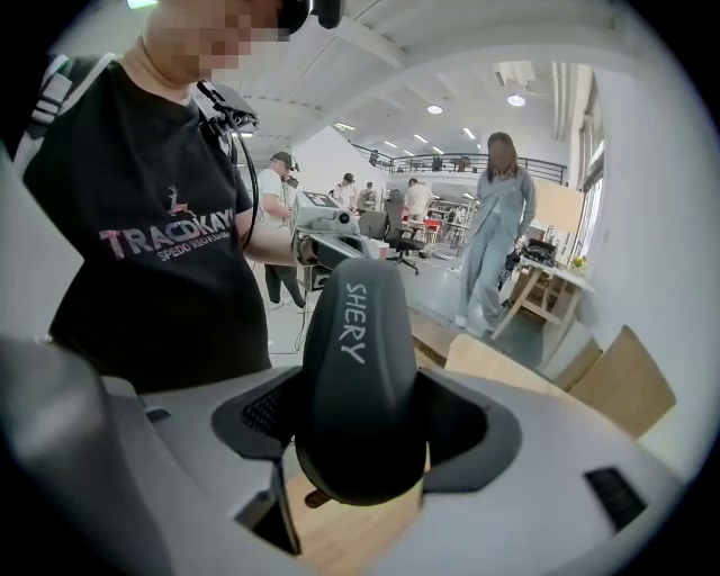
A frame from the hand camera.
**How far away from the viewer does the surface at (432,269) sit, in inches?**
Approximately 98.6 inches.

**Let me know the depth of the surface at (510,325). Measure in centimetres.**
Approximately 139.6 centimetres.

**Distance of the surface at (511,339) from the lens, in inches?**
Approximately 48.6 inches.

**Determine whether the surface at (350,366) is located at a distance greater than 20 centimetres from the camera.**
No.

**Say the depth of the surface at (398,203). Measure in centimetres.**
Approximately 225.4 centimetres.

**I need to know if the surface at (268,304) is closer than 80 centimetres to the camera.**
No.

